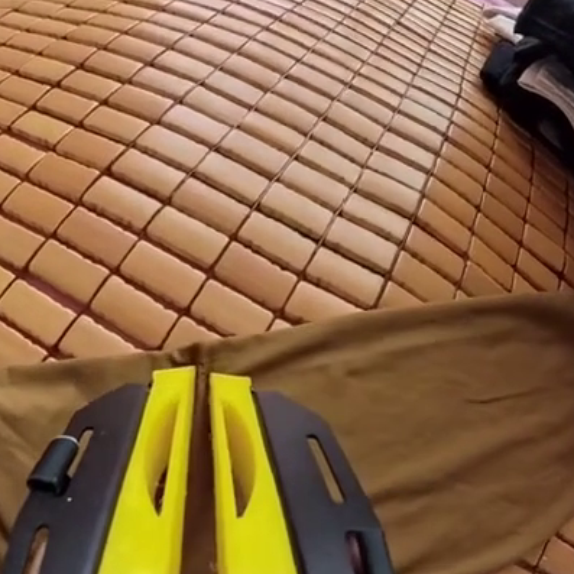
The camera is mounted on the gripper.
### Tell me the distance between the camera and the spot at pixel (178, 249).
8.4 inches

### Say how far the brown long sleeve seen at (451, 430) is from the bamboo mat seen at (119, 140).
10.2 inches

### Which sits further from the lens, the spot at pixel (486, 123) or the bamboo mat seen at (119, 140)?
the spot at pixel (486, 123)

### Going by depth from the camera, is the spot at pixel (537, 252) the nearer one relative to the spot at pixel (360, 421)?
no

